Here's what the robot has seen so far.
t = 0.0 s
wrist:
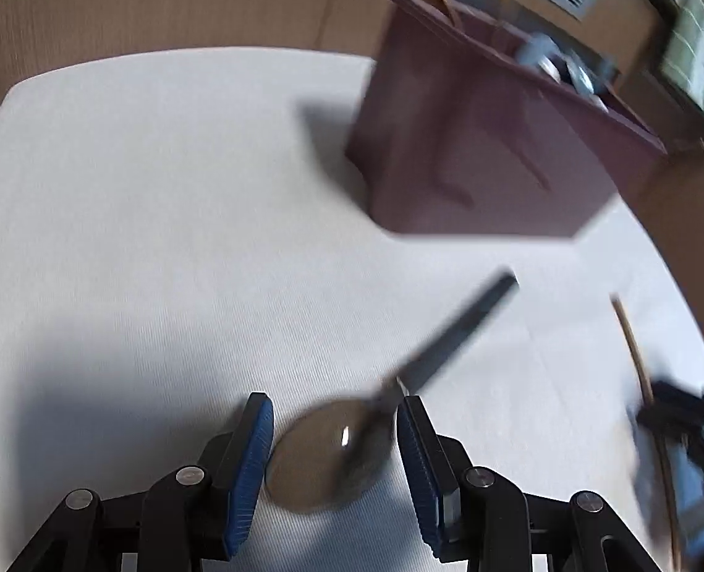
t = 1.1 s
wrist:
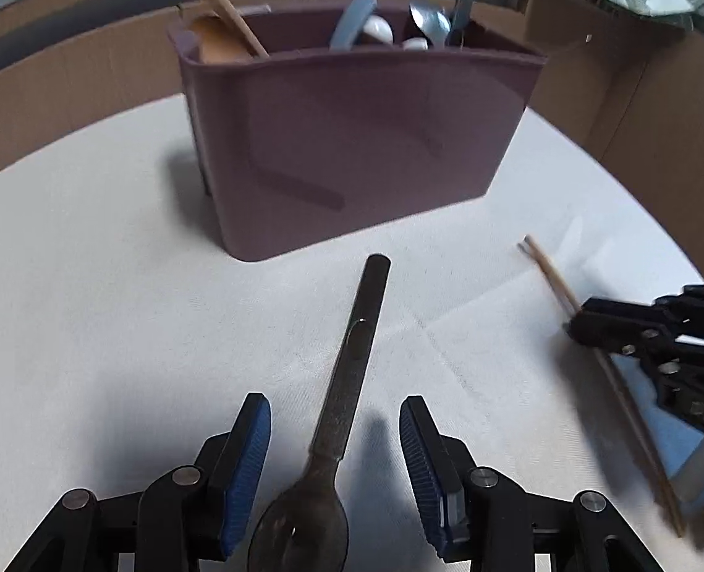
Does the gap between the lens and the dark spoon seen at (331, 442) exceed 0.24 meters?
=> nope
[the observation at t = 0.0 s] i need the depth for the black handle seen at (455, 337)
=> 0.160 meters
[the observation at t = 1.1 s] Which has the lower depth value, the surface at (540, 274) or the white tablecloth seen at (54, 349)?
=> the white tablecloth seen at (54, 349)
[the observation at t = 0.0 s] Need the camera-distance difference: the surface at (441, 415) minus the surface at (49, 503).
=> 0.062 meters
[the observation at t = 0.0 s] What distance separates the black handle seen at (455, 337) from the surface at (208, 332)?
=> 0.101 meters
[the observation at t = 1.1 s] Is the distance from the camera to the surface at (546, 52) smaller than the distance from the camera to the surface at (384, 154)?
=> nope
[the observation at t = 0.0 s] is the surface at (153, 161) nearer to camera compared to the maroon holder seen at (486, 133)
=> nope
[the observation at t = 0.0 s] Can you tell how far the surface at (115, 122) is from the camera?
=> 0.175 meters
